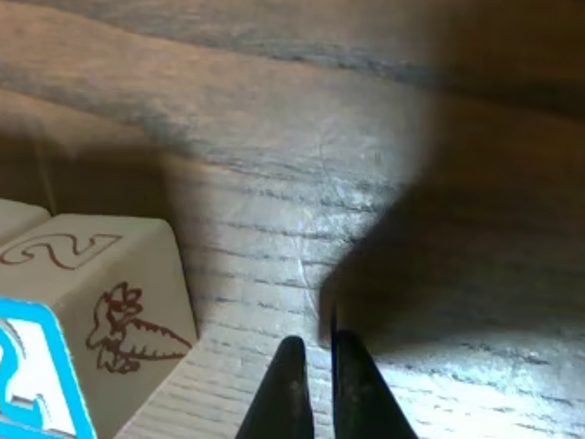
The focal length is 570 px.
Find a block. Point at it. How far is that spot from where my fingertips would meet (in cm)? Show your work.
Where the fingertips would meet: at (303, 382), depth ≈ 9.5 cm
Block: at (61, 316), depth ≈ 8.1 cm
Forward = object depth - fingertip depth = 8.1 - 9.5 = -1.4 cm
Right of the fingertips ≈ -3.5 cm
Down from the fingertips ≈ -1.4 cm
Total distance = sqrt(forward^2 + right^2 + down^2) = sqrt((-1.4)^2 + (-3.5)^2 + (-1.4)^2) = 4.0 cm
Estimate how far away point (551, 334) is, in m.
0.085
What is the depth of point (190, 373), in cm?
11.9
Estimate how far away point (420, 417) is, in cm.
10.0
